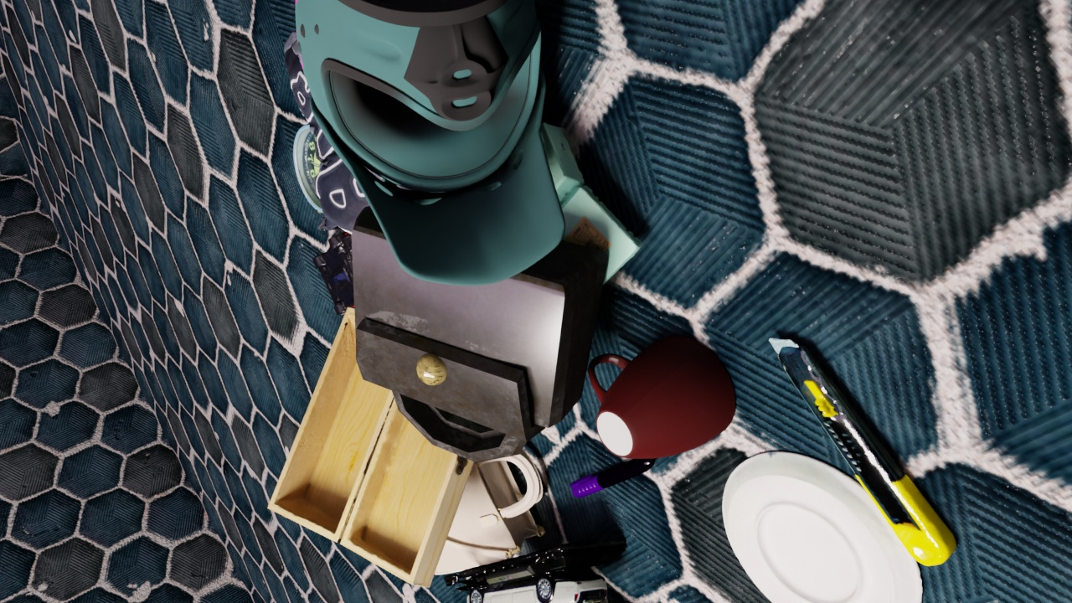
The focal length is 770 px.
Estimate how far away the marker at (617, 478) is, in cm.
71.8
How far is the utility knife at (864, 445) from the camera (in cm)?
50.1
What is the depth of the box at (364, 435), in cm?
82.9
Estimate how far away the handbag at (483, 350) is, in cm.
61.8
